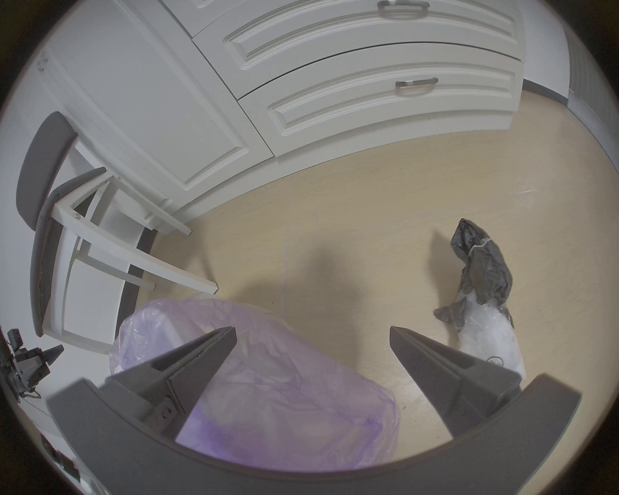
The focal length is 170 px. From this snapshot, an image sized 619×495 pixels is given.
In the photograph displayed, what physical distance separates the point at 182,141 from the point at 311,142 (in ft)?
1.189

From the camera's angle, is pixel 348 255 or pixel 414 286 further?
pixel 348 255

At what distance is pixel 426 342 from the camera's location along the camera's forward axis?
6.0 centimetres

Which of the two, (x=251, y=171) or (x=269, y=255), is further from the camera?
(x=251, y=171)

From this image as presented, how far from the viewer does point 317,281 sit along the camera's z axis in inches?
12.63

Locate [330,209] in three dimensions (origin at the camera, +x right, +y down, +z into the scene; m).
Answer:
(0.049, -0.090, 0.383)

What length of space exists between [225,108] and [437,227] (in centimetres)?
52.6

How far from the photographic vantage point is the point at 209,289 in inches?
15.49

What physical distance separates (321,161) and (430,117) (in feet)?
1.111

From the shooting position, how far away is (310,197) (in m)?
0.429

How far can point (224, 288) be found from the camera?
0.403 metres

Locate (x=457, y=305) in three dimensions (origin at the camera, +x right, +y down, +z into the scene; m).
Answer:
(0.202, 0.078, 0.175)

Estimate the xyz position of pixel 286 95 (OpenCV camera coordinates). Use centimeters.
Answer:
(-5.1, -33.5, 28.7)

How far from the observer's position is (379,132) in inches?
14.82

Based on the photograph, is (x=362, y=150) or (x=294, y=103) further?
(x=362, y=150)

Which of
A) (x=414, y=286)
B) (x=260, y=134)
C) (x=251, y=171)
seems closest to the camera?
(x=414, y=286)

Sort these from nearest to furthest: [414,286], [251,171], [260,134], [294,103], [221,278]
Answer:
1. [414,286]
2. [294,103]
3. [260,134]
4. [221,278]
5. [251,171]

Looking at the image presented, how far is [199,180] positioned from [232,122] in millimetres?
245

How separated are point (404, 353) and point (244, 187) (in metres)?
0.608

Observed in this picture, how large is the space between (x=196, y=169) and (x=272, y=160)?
25.1 centimetres

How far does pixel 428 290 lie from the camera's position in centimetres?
23.5

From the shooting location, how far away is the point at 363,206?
354mm

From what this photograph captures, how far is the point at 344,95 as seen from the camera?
0.945ft
